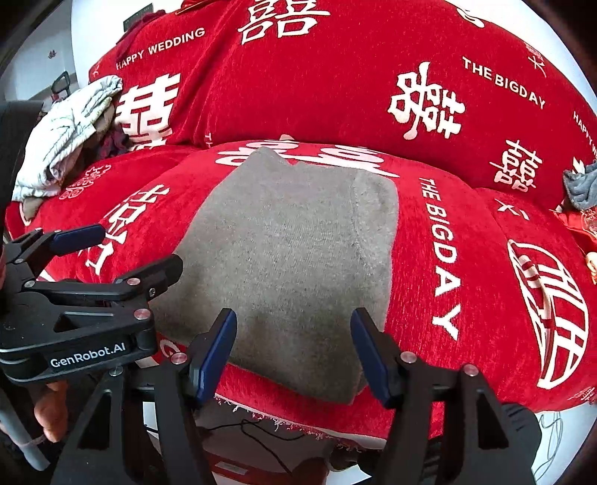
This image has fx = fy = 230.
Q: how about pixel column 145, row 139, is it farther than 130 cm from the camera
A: no
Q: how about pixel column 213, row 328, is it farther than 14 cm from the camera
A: no
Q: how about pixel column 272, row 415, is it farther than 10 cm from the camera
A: yes
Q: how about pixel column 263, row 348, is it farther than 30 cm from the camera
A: no
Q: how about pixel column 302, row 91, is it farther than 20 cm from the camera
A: yes
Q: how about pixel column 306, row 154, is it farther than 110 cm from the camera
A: no
